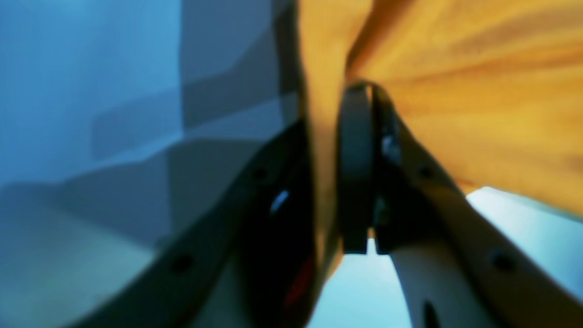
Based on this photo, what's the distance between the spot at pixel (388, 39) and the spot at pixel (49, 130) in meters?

0.10 metres

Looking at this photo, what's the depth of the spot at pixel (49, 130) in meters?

0.12 metres

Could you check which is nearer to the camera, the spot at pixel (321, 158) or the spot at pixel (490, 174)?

The spot at pixel (321, 158)

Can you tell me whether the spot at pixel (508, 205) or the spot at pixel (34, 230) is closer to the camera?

The spot at pixel (34, 230)

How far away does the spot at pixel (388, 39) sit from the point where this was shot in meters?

0.12 metres

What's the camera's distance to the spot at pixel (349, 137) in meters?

0.10 metres

